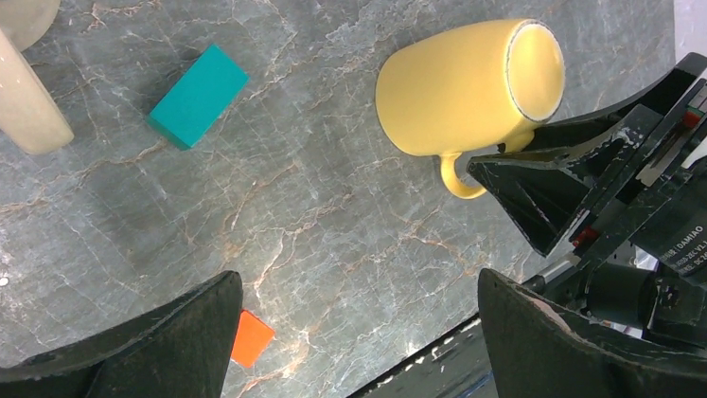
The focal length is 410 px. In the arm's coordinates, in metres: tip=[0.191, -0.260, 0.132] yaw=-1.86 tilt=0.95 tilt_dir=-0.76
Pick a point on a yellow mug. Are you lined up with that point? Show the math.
Yellow mug: pixel (469, 85)
Spot straight below the gripper: (251, 248)
Error right in the image ≈ 0.100 m
Error up in the image ≈ 0.094 m
Image right, in the arm's axes = (cos(yaw), sin(yaw)) = (cos(-1.86), sin(-1.86)) = (-0.285, -0.958)
Image up, in the arm's axes = (-sin(yaw), cos(yaw)) = (0.958, -0.285)
Move = error right × image right + error up × image up = 0.100 × (-0.285, -0.958) + 0.094 × (0.958, -0.285) = (0.062, -0.123) m
Target = tip + move = (0.191, -0.260) + (0.062, -0.123) = (0.253, -0.383) m
Distance to move = √(0.062² + (-0.123)²) = 0.138 m
Lined up (within 0.02 m)? 0.138 ≥ 0.02, so no
